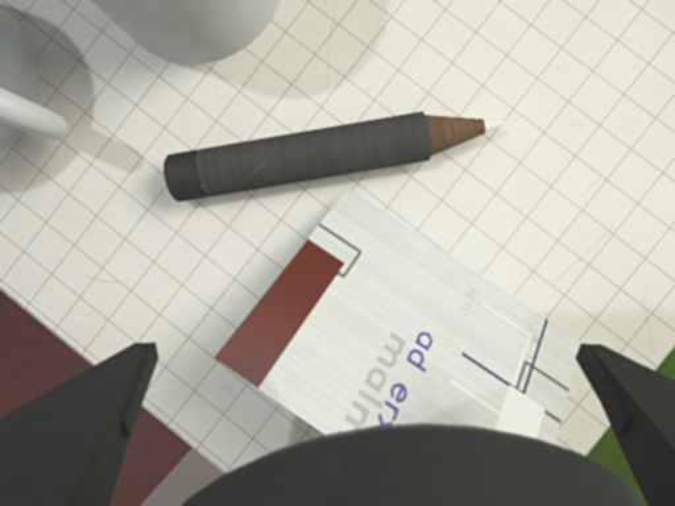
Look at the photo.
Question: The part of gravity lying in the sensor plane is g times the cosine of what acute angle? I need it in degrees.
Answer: 87

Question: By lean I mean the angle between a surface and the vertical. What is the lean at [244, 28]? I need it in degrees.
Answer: 0

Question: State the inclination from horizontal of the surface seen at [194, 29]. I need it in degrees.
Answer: 90

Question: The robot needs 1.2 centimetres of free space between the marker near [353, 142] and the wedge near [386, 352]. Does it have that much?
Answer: no

